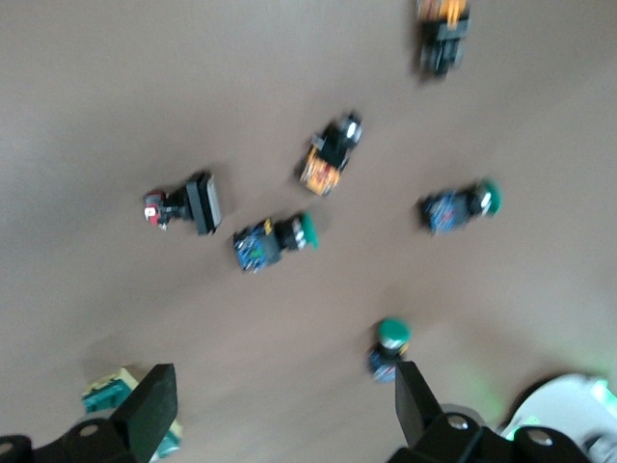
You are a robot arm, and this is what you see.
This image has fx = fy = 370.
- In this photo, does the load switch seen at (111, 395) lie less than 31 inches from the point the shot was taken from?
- Yes.
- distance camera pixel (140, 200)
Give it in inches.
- Approx. 13.1 inches.
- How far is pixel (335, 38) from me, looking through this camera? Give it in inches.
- Approx. 12.4 inches.
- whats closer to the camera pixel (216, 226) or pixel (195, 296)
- Pixel (216, 226).
